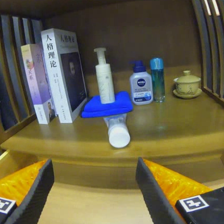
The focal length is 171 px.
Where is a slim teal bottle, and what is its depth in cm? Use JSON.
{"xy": [158, 79], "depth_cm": 45.1}
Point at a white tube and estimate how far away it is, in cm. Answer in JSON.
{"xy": [117, 131], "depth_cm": 27.7}
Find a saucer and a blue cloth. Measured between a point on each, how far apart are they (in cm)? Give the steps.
Saucer: at (188, 96), depth ≈ 44.4 cm
Blue cloth: at (107, 107), depth ≈ 44.5 cm
Offset across the image ≈ 23.7 cm
Depth offset = 44.5 − 44.4 = 0.1 cm
Distance = √(offset across the image² + depth offset²) = √(23.7² + 0.1²) = 23.7 cm
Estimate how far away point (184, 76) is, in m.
0.461
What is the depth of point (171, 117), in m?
0.359
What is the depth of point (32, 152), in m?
0.310
